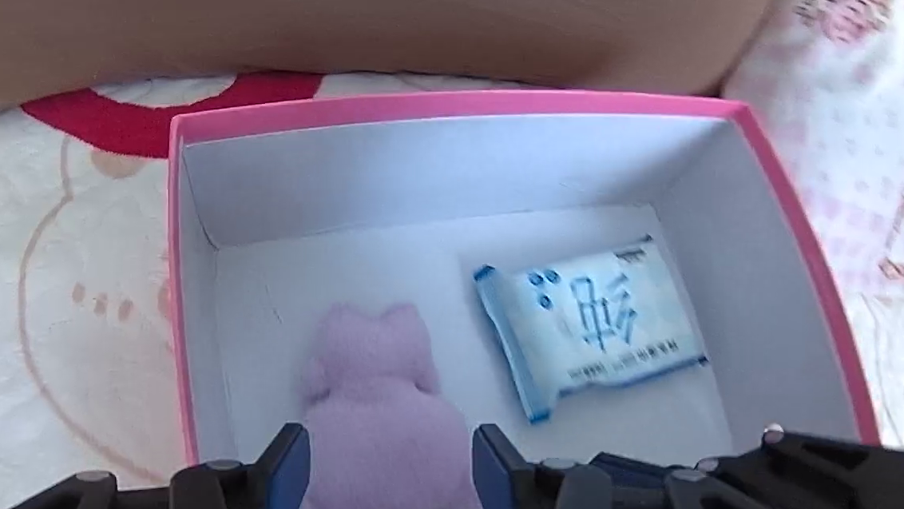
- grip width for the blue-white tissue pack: 7 centimetres
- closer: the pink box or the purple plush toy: the purple plush toy
